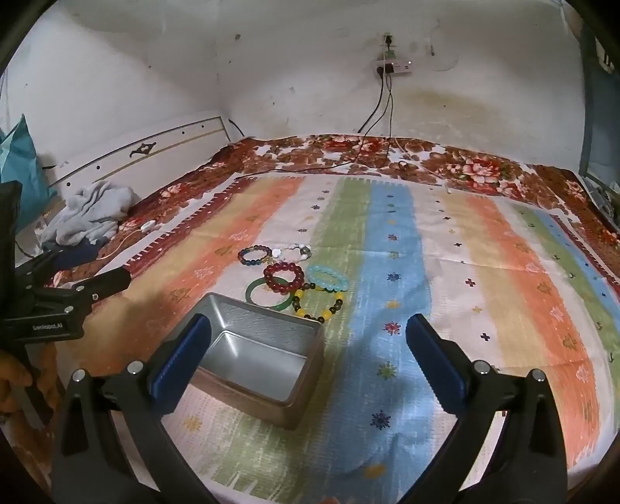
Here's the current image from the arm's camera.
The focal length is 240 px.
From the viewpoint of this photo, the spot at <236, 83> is 1.094 metres away.
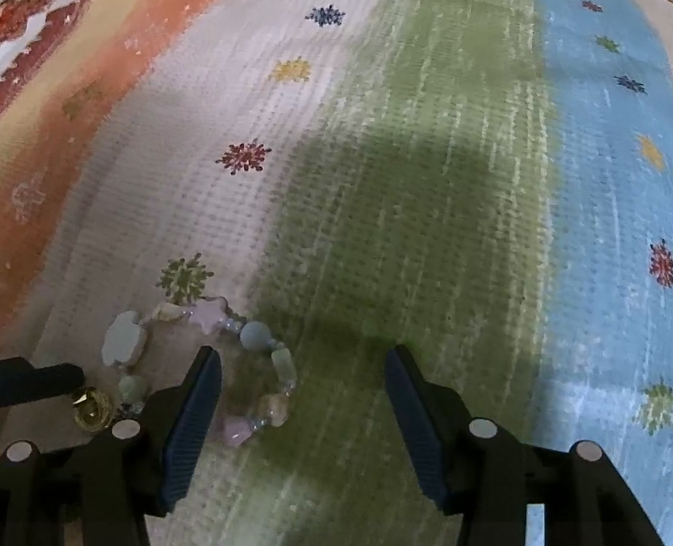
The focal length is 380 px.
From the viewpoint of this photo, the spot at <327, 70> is 0.174 metres away.
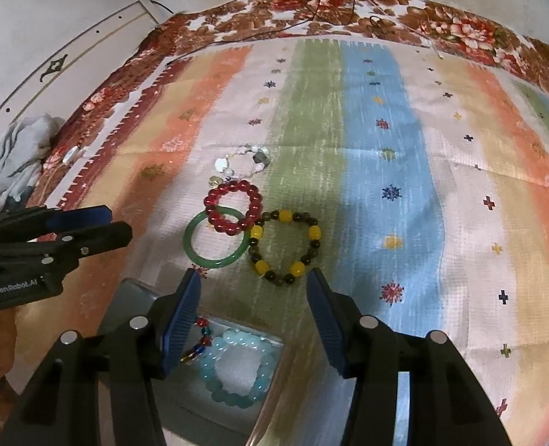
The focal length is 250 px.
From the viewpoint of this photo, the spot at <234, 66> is 0.483 metres away.
